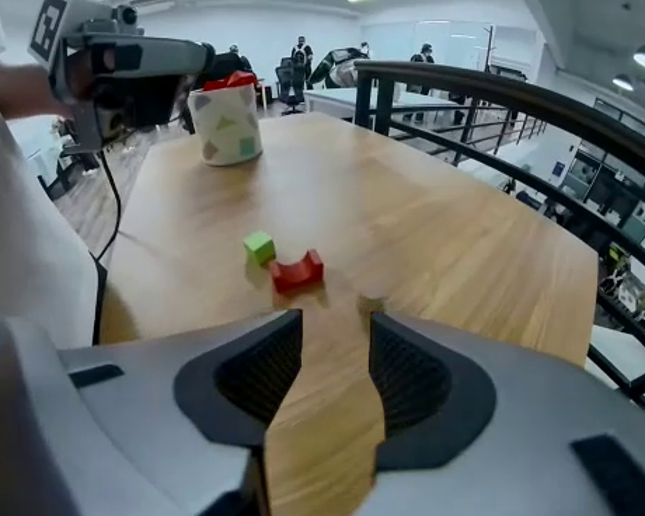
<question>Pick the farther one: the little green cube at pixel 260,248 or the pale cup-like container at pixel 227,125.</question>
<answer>The pale cup-like container</answer>
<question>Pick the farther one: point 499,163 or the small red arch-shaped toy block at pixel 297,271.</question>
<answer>Point 499,163</answer>
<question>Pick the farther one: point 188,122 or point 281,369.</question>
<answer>Point 188,122</answer>
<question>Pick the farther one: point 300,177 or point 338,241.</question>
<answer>Point 300,177</answer>
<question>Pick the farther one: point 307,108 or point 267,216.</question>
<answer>Point 307,108</answer>
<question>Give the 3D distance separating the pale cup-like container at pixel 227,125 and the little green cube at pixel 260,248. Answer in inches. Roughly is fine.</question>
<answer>15 inches</answer>
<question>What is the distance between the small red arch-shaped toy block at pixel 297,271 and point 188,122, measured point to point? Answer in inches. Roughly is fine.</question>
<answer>51 inches</answer>
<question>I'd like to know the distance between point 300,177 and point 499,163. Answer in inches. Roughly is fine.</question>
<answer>23 inches</answer>
